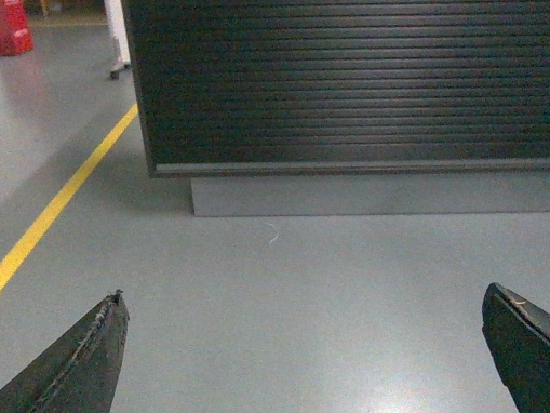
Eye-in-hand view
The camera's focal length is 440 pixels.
What's the depth to the checkout near (361, 53)? Answer in a sentence.
Answer: It's about 94.9 cm away.
What's the depth to the spot at pixel (379, 412)? Answer in a sentence.
Answer: It's about 71.5 cm away.
What's the depth to the spot at pixel (192, 27)? Answer in a sentence.
Answer: It's about 93.9 cm away.
What's the depth to the spot at pixel (203, 137)? Answer in a sentence.
Answer: It's about 104.1 cm away.
